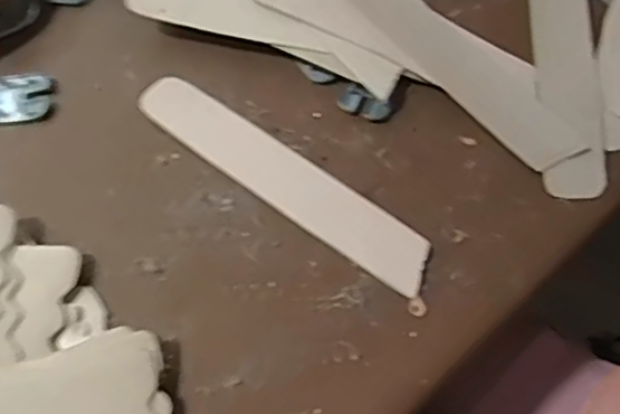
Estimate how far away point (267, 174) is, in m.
0.39
